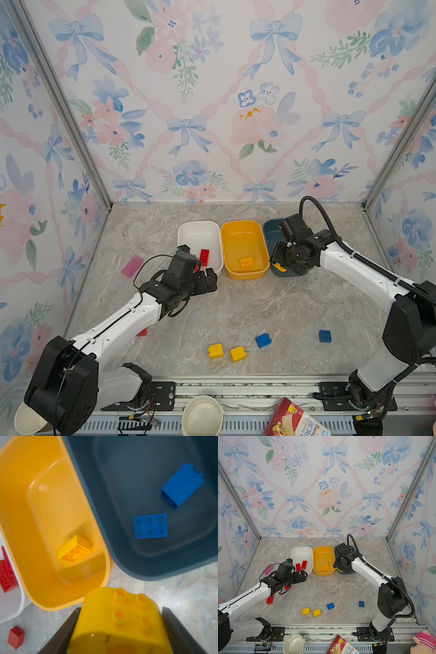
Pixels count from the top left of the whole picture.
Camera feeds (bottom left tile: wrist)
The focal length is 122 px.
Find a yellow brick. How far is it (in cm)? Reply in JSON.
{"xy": [117, 626], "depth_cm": 6.5}
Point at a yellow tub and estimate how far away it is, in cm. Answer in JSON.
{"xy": [13, 521], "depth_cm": 22.0}
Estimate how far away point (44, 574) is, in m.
0.232
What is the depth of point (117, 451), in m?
0.199
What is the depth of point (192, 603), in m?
0.195
